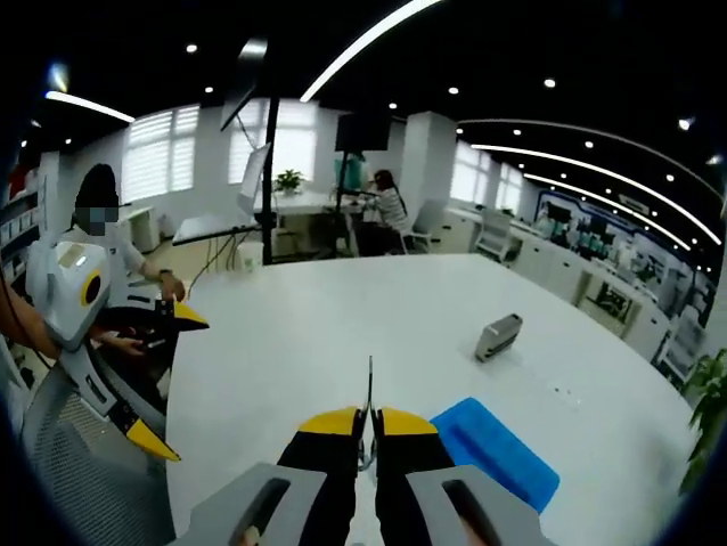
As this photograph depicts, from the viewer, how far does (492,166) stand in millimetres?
5088

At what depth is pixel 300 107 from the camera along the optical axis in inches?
141.84

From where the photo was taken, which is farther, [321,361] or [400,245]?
[400,245]

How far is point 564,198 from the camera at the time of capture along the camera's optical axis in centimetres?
398.8

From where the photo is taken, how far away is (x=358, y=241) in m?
2.433

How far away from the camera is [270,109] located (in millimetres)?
660

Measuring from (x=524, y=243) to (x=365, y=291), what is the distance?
8.088 feet

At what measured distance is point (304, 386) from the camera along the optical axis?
0.298 meters

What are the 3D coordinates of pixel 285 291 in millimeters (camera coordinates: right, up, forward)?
(-183, -41, 544)

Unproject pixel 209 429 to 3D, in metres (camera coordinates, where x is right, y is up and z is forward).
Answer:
(-0.188, -0.183, 0.200)

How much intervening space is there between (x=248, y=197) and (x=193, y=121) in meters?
4.277

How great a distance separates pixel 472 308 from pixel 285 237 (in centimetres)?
329.2

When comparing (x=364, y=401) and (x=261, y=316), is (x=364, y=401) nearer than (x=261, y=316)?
Yes

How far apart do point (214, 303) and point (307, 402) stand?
329 mm

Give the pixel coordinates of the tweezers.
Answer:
[369, 392]

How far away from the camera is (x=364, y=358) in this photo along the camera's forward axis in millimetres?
368

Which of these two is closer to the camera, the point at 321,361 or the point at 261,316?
the point at 321,361

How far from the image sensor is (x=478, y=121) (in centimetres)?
333.9
